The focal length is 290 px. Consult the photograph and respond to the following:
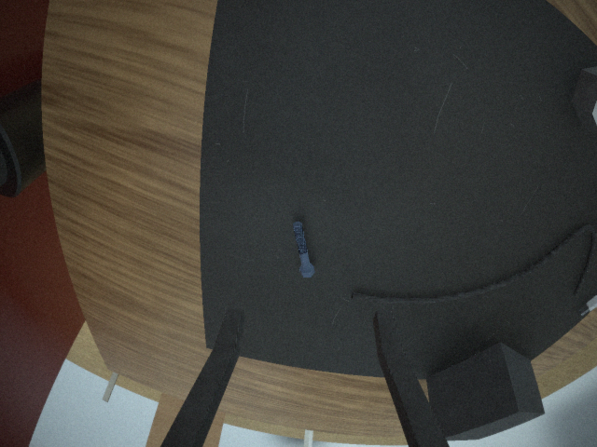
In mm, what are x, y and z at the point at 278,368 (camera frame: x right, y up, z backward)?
(-25, -183, -338)

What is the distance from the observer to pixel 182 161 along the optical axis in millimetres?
166

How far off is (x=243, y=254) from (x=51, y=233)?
374mm

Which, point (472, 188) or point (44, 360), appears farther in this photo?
point (44, 360)

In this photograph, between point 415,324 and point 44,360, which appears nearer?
point 415,324

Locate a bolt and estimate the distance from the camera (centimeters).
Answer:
(302, 248), 19.1 centimeters

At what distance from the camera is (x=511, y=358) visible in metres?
0.268

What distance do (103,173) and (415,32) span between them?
0.699 feet

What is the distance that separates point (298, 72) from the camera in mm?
129

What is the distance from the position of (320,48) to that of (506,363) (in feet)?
1.174

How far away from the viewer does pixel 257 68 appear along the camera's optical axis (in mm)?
129

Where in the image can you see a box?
[485,394]

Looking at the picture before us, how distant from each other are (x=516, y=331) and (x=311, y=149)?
12.41 inches

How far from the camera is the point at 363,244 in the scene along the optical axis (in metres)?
0.194

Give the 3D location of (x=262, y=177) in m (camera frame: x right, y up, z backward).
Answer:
(-0.021, 0.027, -0.168)

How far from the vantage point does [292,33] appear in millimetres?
117

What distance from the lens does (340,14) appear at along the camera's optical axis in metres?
0.109

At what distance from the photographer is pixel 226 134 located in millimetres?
153

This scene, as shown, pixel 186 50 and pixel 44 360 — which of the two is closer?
pixel 186 50

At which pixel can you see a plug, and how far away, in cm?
(589, 305), 21.7 cm
